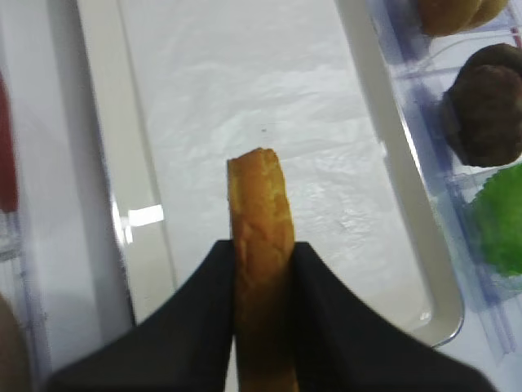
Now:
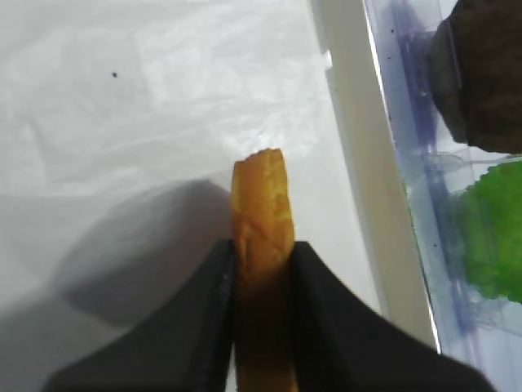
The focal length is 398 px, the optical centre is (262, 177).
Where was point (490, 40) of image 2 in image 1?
[471, 101]
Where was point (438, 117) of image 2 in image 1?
[451, 151]
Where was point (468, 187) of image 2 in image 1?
[476, 194]
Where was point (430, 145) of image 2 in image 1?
[448, 171]
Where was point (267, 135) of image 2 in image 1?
[339, 161]
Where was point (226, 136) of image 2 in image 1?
[317, 160]
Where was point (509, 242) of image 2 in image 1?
[506, 227]
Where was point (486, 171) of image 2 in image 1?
[485, 181]
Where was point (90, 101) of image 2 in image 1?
[252, 142]
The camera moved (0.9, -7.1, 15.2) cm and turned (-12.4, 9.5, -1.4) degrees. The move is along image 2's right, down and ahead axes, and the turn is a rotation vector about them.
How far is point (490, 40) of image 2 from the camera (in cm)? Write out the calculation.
Same point in image 1: (471, 101)
Lens distortion: small
With the camera's turn undone = (471, 101) rotated by (12.4, -9.5, 1.4) degrees = (406, 20)
Disparity in x = 406 - 490 = -84 px
Pixels from centre = 406 - 262 = 144 px
Depth = (focal length · move right - pixels from centre · move ahead) / disparity = (398 · 0.9 - 144 · 15.2) / (-84) = (358.2 - 2188.8) / (-84) = -1830.6 / (-84) = 21.8 cm
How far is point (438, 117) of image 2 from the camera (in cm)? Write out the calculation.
Same point in image 1: (451, 151)
Lens distortion: small
With the camera's turn undone = (451, 151) rotated by (12.4, -9.5, 1.4) degrees = (382, 70)
Disparity in x = 382 - 438 = -56 px
Pixels from centre = 382 - 262 = 120 px
Depth = (focal length · move right - pixels from centre · move ahead) / disparity = (398 · 0.9 - 120 · 15.2) / (-56) = (358.2 - 1824) / (-56) = -1465.8 / (-56) = 26.2 cm
